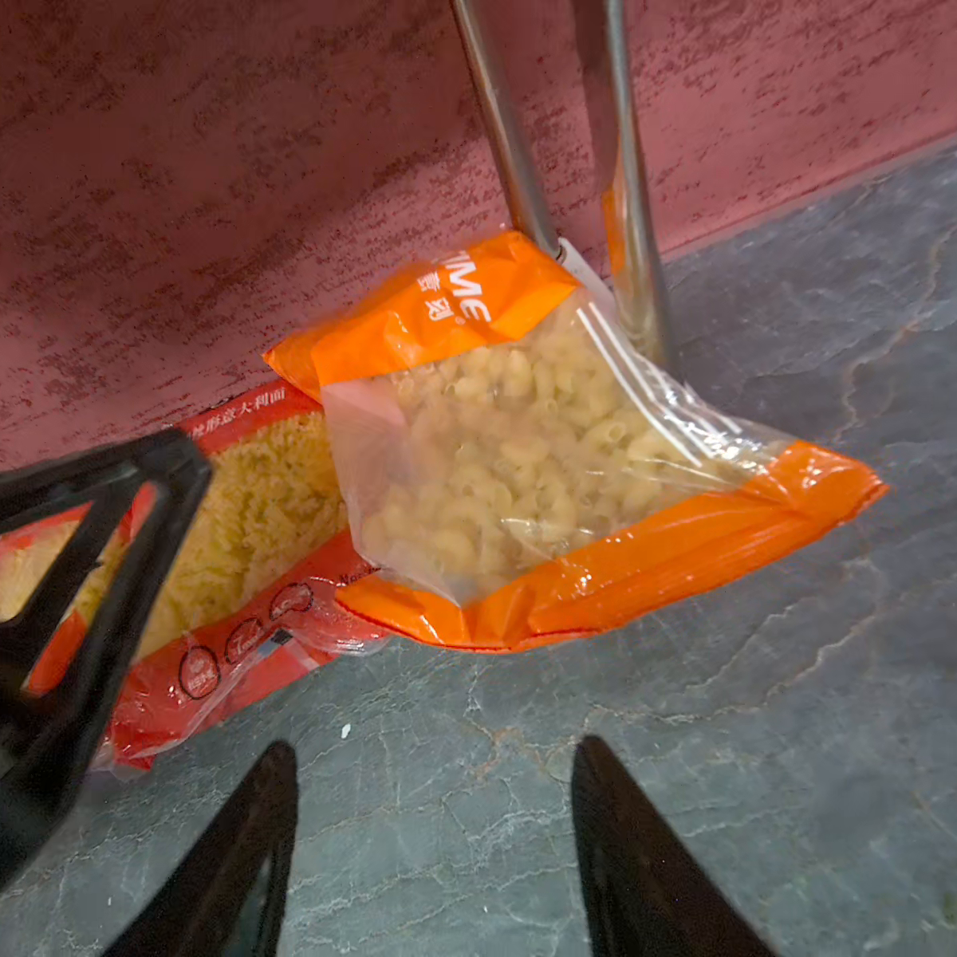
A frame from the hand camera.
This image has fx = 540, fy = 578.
Left/right offset of the chrome post at pixel column 636, row 248 with respect to the end effector?
Options: 0.074 metres to the right | 0.074 metres to the left
-> 0.074 metres to the right
From fingertips to the orange bag at pixel column 540, row 447, what's the distance?
Options: 0.078 metres | 0.042 metres | 0.144 metres
-> 0.144 metres
how far ahead along the gripper direction is the chrome post at pixel column 636, row 248
Options: 0.132 metres | 0.276 metres
-> 0.132 metres
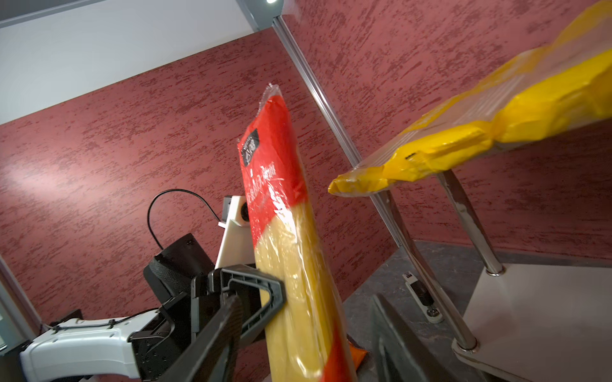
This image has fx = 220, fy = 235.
Left/right offset of the long red spaghetti pack at pixel column 287, row 248 with respect to the end effector?
-> 0.009 metres to the left
how far ahead along the gripper direction is the long red spaghetti pack at pixel column 287, row 248
Options: 0.060 metres | 0.040 metres
-> 0.060 metres
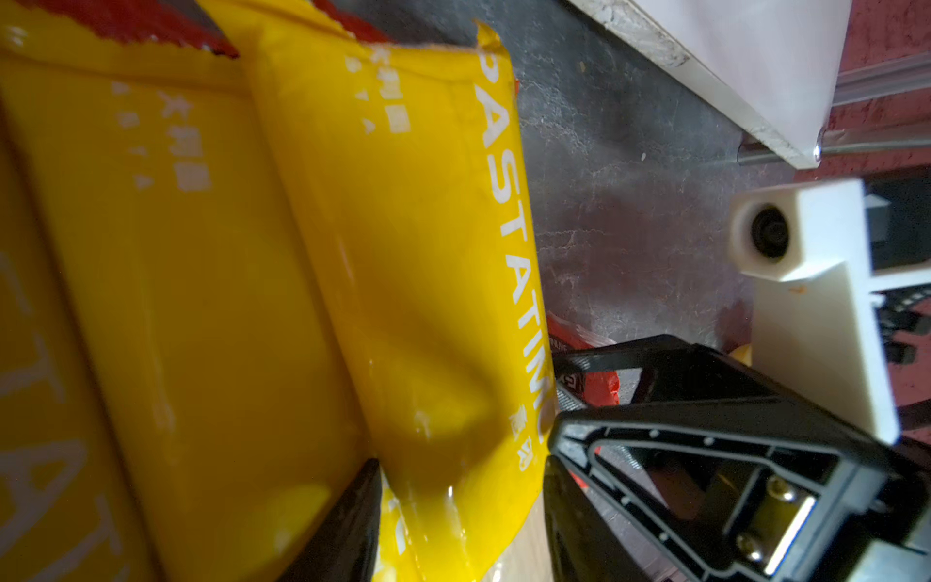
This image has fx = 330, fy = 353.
Left/right offset of the glossy yellow spaghetti pack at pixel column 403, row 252 with respect to the end effector?
-> 0.013 metres to the left
how far ahead along the gripper direction is the glossy yellow spaghetti pack
-> 0.012 metres
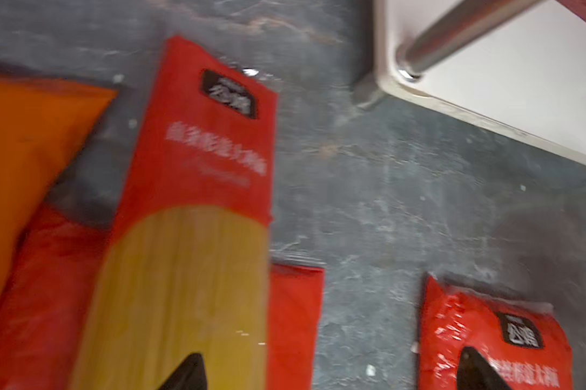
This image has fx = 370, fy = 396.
Left/right offset of the long red spaghetti pack at pixel column 199, row 187 with respect to the end effector?
Options: 0.068 metres to the right | 0.068 metres to the left
-> 0.068 metres to the left
how far ahead along the gripper direction is the long red spaghetti pack at pixel column 199, row 187
Options: 0.106 metres | 0.186 metres
-> 0.106 metres
